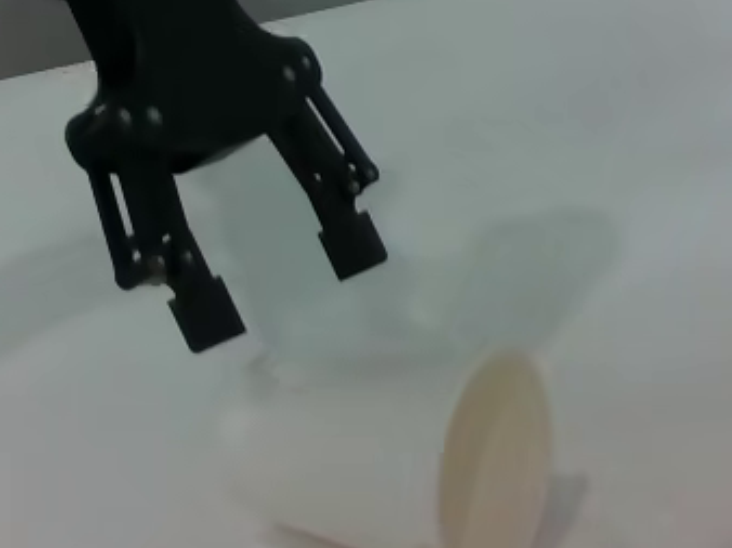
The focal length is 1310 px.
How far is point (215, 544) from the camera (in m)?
0.420
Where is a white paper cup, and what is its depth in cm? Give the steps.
Location: (403, 460)
Endpoints: (229, 479), (549, 473)
Span in pixels = √((549 - 229)² + (479 - 473)²) = 320 px
True span ≈ 10.8 cm
Distance = focal length × true span / span in pixels = 1310 × 10.8 / 320 = 44.2 cm
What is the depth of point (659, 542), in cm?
40.2
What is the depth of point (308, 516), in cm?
42.6
